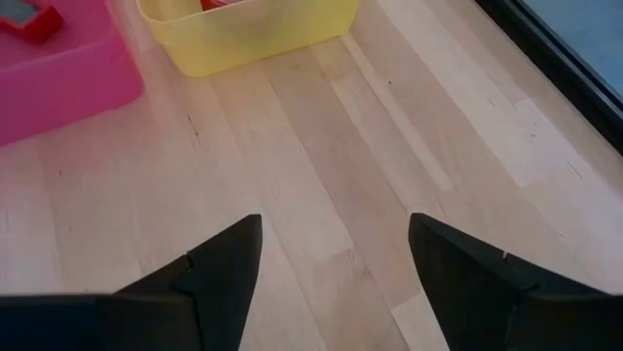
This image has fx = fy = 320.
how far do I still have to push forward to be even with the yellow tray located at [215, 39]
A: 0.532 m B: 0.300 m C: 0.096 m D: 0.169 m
D
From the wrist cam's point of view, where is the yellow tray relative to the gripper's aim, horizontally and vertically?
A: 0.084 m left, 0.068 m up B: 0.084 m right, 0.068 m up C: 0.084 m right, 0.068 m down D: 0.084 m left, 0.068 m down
A
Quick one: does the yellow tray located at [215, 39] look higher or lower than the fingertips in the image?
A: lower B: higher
B
